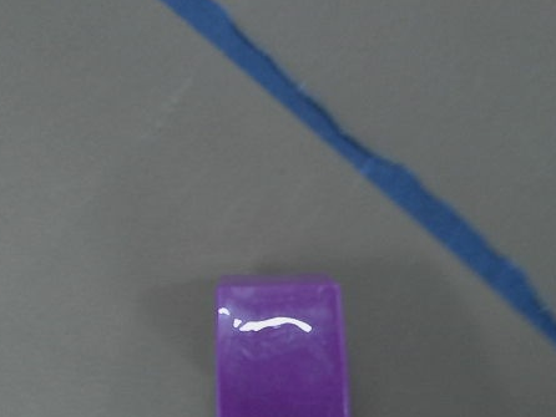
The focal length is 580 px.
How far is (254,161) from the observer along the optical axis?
0.606 ft

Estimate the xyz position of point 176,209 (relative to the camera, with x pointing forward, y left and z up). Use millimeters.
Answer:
(182, 32, 0)

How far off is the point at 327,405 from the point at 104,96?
11.4cm

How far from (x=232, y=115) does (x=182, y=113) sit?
1.6 centimetres

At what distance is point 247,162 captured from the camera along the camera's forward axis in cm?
18.4

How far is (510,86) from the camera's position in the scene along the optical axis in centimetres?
19.4

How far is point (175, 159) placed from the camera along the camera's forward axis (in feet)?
0.597

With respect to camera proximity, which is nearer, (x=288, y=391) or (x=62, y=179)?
(x=288, y=391)

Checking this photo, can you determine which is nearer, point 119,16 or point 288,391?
point 288,391

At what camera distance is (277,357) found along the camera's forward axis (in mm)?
135

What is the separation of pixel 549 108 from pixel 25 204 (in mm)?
170

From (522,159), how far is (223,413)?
127 millimetres

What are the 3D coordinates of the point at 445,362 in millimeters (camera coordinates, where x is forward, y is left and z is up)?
(187, -54, -50)

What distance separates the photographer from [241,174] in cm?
18.4

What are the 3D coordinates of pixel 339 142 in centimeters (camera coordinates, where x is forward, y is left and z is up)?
(18.8, -1.9, 2.1)

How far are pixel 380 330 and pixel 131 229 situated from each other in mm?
85

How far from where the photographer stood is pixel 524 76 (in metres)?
0.195

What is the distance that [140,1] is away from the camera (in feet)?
0.595

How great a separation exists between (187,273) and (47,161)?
56 millimetres

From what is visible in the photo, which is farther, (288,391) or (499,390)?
(499,390)

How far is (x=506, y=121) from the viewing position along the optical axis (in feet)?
0.635
